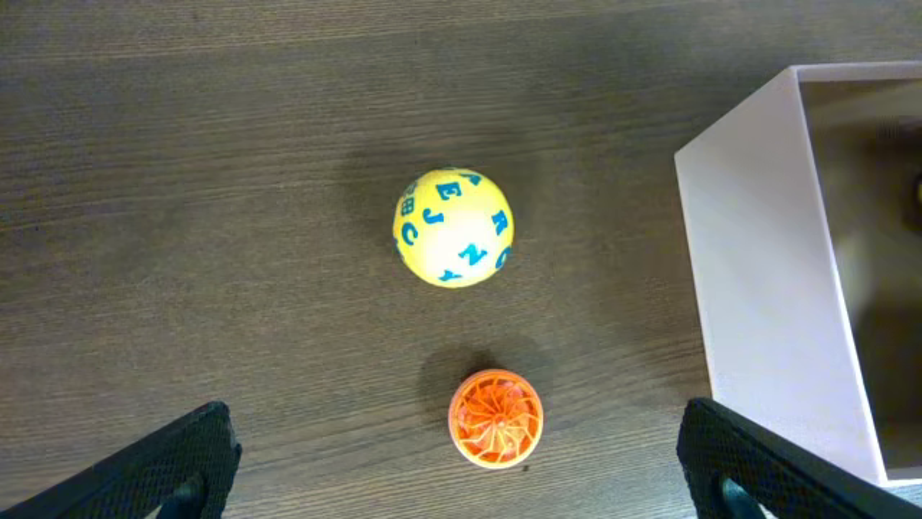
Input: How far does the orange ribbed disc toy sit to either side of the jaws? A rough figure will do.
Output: Right 17 mm.
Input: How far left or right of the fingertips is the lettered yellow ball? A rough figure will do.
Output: Left 5 mm.
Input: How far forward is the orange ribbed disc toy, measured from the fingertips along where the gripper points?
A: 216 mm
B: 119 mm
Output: B: 119 mm
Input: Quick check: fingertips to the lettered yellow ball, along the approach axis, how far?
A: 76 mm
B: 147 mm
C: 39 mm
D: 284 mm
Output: B: 147 mm
